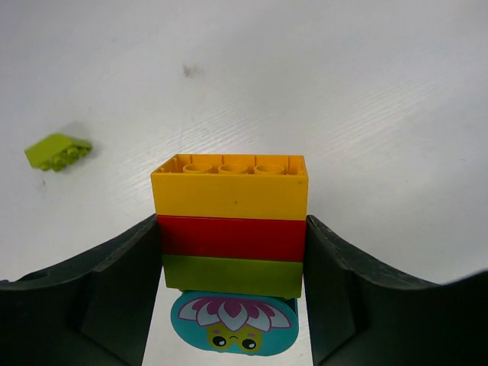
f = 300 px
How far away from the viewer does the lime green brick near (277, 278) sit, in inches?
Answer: The depth is 5.1 in.
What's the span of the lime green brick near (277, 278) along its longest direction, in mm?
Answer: I'd put the lime green brick near (277, 278) at 61 mm.
